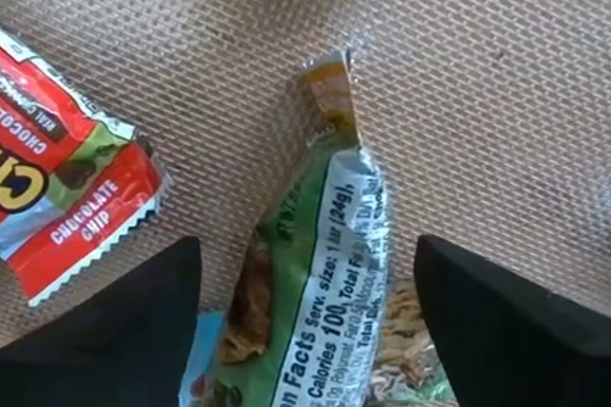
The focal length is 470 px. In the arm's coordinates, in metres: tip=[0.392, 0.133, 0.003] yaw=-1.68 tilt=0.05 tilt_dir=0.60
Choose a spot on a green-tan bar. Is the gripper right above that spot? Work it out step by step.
Green-tan bar: at (328, 291)
Going straight down, the gripper lands at: (308, 254)
Error right in the picture: about 0.001 m
Error up in the picture: about 0.005 m, after correcting for the viewing angle (in raw pixels, the point is below the landing spot)
Picture right, in the arm's axes = (cos(yaw), sin(yaw)) = (cos(-1.68), sin(-1.68)) = (-0.109, -0.994)
Picture up, in the arm's axes = (-sin(yaw), cos(yaw)) = (0.994, -0.109)
Move = error right * picture right + error up * picture up = 0.001 * (-0.109, -0.994) + 0.005 * (0.994, -0.109) = (0.005, -0.002) m
Goal = tip + move = (0.392, 0.133) + (0.005, -0.002) = (0.397, 0.131) m
Distance to move = sqrt(0.005^2 + (-0.002)^2) = 0.005 m
Lined up (within 0.02 m)? 0.005 < 0.02, so yes
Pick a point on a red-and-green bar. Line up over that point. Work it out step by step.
Red-and-green bar: at (0, 145)
Going straight down, the gripper lands at: (308, 254)
Error right in the picture: about -0.061 m
Error up in the picture: about 0.030 m
Picture right, in the arm's axes = (cos(yaw), sin(yaw)) = (cos(-1.68), sin(-1.68)) = (-0.109, -0.994)
Picture up, in the arm's axes = (-sin(yaw), cos(yaw)) = (0.994, -0.109)
Move = error right * picture right + error up * picture up = -0.061 * (-0.109, -0.994) + 0.030 * (0.994, -0.109) = (0.036, 0.057) m
Goal = tip + move = (0.392, 0.133) + (0.036, 0.057) = (0.428, 0.190) m
Distance to move = sqrt(0.036^2 + 0.057^2) = 0.067 m
Lined up already (within 0.02 m)? 0.067 >= 0.02, so no
